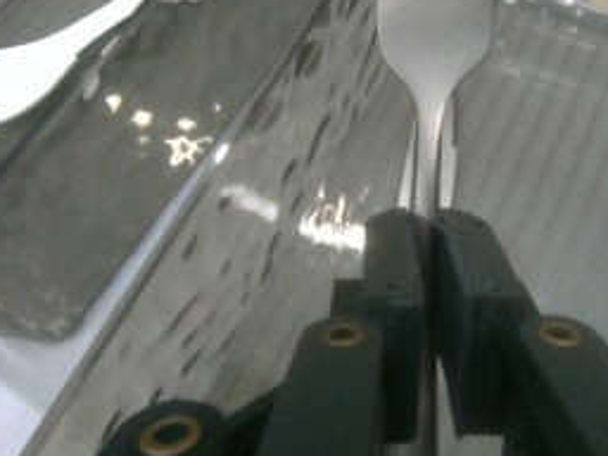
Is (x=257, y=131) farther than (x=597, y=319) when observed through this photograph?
No

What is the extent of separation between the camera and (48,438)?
132 millimetres

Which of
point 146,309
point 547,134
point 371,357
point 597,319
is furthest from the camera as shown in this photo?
point 547,134

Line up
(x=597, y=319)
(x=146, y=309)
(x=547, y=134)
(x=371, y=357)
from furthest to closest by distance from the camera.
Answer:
(x=547, y=134), (x=597, y=319), (x=146, y=309), (x=371, y=357)

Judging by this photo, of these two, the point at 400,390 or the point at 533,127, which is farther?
the point at 533,127

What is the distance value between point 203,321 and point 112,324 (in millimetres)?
42

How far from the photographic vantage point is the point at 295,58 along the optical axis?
0.508 feet

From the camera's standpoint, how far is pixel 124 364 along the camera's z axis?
0.477 ft

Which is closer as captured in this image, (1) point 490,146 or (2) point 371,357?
(2) point 371,357

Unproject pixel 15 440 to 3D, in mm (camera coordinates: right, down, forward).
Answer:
(-107, 80, 213)

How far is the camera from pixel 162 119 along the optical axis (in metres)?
0.198

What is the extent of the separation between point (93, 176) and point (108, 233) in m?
0.029

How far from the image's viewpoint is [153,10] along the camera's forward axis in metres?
0.168

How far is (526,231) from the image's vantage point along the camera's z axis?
19.4 cm

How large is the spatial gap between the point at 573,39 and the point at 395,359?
0.679 feet

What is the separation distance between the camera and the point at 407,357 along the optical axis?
70 mm

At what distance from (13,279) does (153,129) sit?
0.067 meters

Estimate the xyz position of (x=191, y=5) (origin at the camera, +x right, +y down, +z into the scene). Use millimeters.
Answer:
(-37, -75, 179)

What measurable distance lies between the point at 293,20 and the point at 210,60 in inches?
2.03

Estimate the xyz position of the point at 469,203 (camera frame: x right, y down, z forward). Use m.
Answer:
(0.067, -0.010, 0.202)

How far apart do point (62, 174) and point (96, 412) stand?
0.075 m

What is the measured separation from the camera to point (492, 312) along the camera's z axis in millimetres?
67

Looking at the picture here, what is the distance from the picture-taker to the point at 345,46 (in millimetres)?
179
